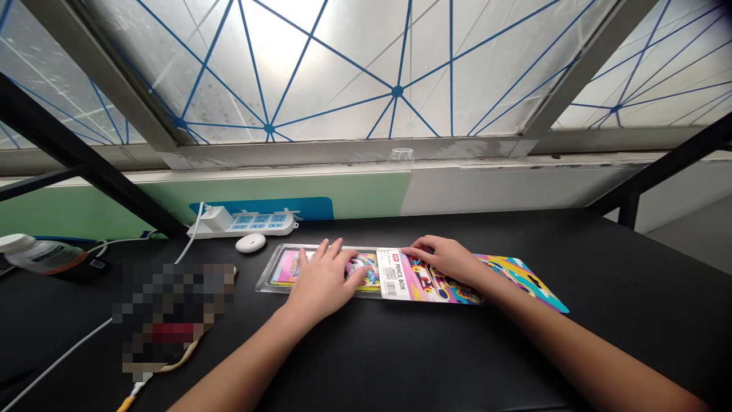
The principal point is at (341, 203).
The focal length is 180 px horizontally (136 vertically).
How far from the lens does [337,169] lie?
0.42 m

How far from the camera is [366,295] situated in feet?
0.89

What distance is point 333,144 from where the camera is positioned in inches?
16.60

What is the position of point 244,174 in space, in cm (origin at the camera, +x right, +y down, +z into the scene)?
(-22.8, -9.2, 42.4)

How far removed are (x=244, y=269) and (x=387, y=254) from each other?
28.0 centimetres

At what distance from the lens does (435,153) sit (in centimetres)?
44.2

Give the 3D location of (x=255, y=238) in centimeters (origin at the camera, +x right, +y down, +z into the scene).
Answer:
(-18.7, 9.9, 39.2)

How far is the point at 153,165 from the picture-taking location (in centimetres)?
41.9

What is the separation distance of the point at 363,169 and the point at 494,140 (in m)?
0.33

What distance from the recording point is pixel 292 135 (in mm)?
395

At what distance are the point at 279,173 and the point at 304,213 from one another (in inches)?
6.01

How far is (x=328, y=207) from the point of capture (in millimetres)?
481

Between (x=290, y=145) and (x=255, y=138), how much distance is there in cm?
7.7

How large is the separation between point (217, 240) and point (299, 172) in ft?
0.94

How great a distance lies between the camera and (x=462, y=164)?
1.368 ft

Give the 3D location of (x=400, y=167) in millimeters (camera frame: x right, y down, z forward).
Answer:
(131, -108, 405)

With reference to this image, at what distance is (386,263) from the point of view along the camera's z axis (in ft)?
1.05

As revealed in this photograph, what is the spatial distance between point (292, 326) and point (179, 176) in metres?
0.47
